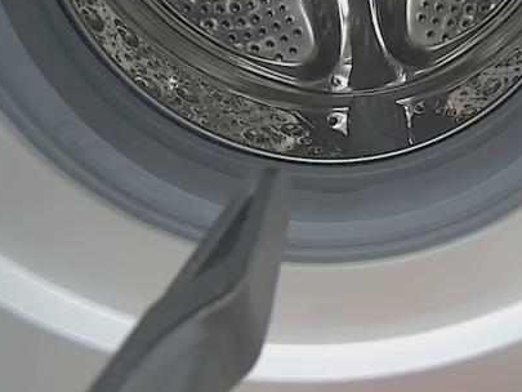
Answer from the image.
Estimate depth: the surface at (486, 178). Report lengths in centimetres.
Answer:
34.9 centimetres
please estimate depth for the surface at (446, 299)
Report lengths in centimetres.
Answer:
39.2 centimetres
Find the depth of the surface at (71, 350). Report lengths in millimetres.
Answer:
416 millimetres
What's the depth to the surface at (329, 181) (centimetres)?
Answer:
37.3 centimetres
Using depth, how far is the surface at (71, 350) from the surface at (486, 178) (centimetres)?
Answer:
26.3 centimetres
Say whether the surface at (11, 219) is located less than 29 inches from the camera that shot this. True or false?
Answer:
true
